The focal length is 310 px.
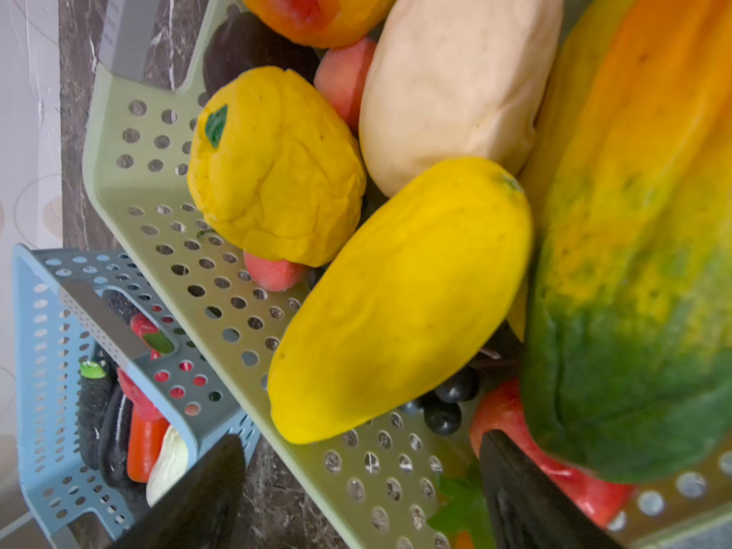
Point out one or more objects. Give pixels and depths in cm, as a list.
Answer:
- green basket (219, 289): 17.0 cm

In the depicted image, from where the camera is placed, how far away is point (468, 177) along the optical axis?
77 millimetres

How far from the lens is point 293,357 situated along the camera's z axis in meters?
0.105

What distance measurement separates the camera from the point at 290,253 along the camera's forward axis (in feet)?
0.417

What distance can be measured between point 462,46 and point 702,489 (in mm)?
157

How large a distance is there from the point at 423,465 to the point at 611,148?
0.523 feet

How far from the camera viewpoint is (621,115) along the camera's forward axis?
57mm

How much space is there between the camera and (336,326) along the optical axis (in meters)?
0.090

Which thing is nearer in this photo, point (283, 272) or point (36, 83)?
point (283, 272)

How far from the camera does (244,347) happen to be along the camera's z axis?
153mm

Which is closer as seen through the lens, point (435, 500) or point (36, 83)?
point (435, 500)

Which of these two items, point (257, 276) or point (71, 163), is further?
point (71, 163)

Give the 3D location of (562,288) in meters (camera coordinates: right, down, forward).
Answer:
(0.044, 0.003, 0.069)

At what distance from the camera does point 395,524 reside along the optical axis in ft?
0.442

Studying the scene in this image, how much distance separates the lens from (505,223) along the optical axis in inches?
2.95

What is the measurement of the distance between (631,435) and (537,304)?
33 mm

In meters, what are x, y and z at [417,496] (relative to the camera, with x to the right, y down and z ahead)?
(0.025, 0.101, 0.150)

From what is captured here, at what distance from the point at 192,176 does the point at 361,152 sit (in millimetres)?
68
